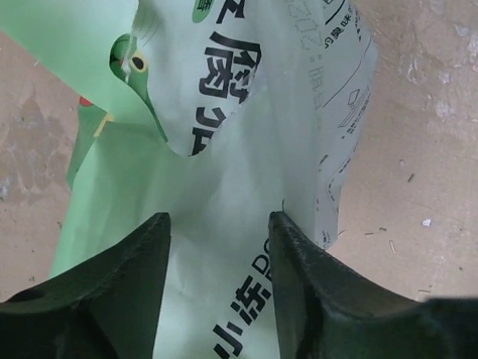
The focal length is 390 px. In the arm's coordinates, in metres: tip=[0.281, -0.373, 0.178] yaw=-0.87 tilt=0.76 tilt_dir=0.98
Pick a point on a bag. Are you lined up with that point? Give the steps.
Bag: pixel (230, 99)
Spot straight below the gripper: (225, 215)
Offset right in the image: about -0.002 m
Offset up in the image: about 0.046 m
Image right, in the arm's axes = (cos(yaw), sin(yaw)) = (cos(-0.87), sin(-0.87)) = (0.645, -0.764)
Image up, in the arm's axes = (-sin(yaw), cos(yaw)) = (0.764, 0.645)
Move = offset right * image right + offset up * image up = -0.002 * (0.645, -0.764) + 0.046 * (0.764, 0.645) = (0.034, 0.031) m
Goal = tip + move = (0.281, -0.373) + (0.034, 0.031) = (0.315, -0.342) m
Distance to move = sqrt(0.034^2 + 0.031^2) = 0.046 m
Lined up (within 0.02 m)? 0.046 >= 0.02, so no
